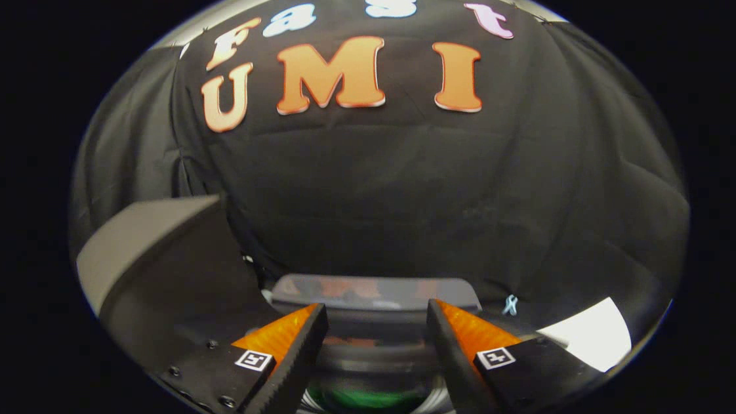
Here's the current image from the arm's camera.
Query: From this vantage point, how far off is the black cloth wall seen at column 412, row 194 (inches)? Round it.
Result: Around 30 in.
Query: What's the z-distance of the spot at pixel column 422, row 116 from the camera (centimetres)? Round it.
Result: Around 63 cm.
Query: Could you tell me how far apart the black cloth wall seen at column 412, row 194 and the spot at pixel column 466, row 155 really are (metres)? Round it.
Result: Around 0.25 m.
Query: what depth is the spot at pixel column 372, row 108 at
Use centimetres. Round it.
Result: Around 65 cm.
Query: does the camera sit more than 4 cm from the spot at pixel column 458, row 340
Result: Yes.
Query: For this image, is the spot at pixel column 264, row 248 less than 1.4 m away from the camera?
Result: Yes.
